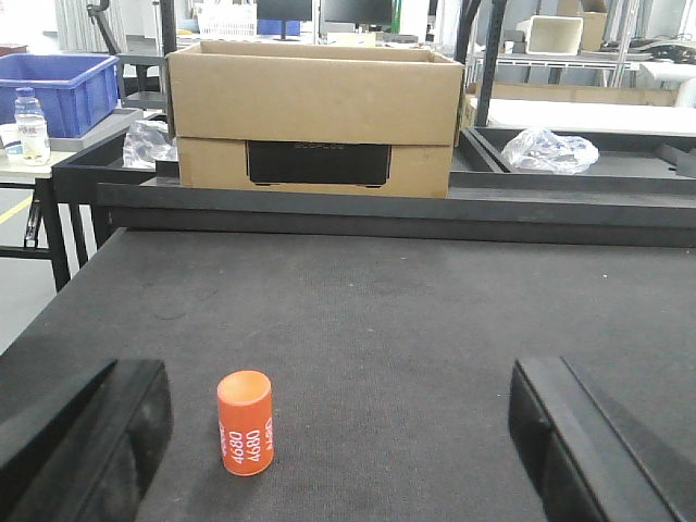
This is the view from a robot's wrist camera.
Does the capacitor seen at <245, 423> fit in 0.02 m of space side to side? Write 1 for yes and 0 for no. 0
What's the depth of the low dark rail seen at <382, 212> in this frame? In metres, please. Around 0.892 m.
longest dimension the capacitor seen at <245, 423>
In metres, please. Around 0.086 m.
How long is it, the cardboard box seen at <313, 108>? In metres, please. Around 0.452 m.
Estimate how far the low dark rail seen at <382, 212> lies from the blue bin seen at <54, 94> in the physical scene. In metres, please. Around 0.944 m.
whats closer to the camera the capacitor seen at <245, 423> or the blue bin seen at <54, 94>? The capacitor.
